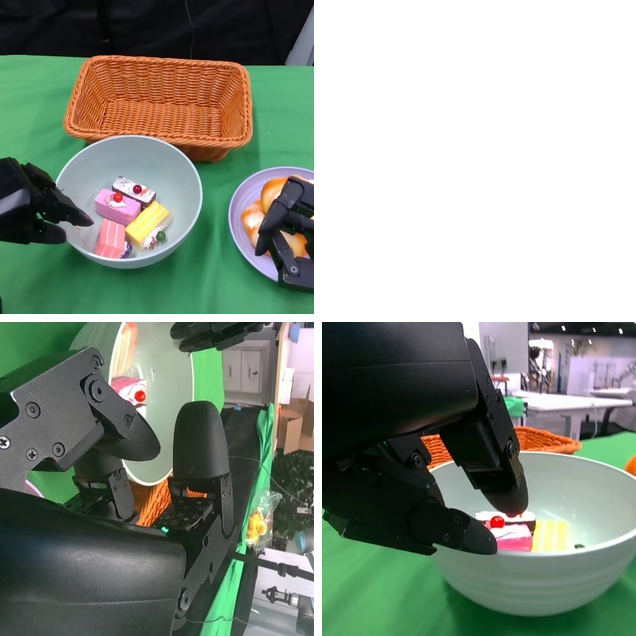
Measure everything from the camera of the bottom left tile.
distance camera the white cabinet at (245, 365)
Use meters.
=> 2.24 m
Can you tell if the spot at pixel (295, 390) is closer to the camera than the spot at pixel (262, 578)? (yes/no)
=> no
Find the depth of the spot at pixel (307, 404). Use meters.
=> 2.36 m
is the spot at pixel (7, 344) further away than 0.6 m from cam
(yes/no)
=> no
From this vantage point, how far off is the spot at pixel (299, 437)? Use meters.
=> 2.50 m
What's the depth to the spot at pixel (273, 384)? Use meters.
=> 2.23 m
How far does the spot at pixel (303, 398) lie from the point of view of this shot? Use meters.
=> 2.45 m
